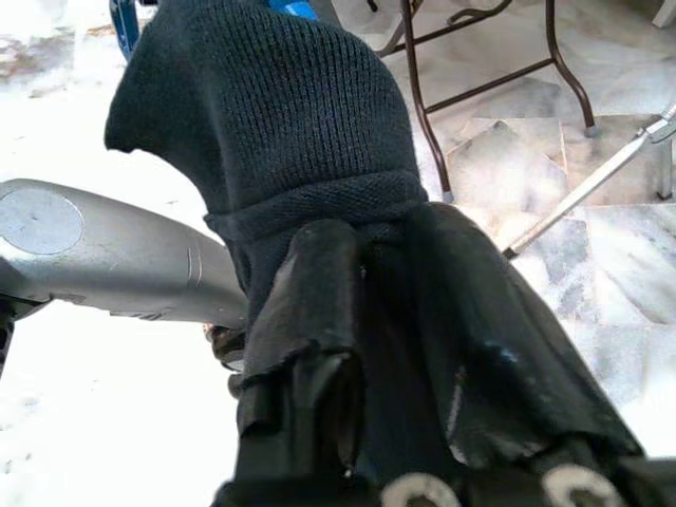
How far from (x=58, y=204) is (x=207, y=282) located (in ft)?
0.428

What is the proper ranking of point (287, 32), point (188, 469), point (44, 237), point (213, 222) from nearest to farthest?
point (287, 32) → point (213, 222) → point (44, 237) → point (188, 469)

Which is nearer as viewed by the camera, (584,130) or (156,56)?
(156,56)

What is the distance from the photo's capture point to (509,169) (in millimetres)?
1073

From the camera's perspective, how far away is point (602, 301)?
2.974 ft

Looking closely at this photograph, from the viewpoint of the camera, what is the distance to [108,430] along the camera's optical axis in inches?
33.97

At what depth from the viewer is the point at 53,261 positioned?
11.32 inches

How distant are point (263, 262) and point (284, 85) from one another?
4.1cm

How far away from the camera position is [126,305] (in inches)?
13.44

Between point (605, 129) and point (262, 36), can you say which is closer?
point (262, 36)

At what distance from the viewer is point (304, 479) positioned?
0.064 metres

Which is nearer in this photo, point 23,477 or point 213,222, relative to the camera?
point 213,222

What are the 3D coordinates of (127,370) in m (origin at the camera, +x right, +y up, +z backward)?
(-0.456, -0.260, -0.910)

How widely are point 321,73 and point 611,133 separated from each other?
1.263 meters

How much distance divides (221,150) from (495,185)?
3.413ft

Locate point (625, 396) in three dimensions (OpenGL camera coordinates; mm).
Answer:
(553, -285, -822)

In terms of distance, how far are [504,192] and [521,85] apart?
0.389 metres

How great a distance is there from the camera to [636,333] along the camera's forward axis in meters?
0.874

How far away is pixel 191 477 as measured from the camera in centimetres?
81.1

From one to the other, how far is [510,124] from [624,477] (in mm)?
1213

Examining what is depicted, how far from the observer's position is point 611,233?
0.976m

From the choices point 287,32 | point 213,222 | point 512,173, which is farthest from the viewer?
point 512,173

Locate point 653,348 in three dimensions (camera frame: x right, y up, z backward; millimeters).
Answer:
(632, -200, -858)
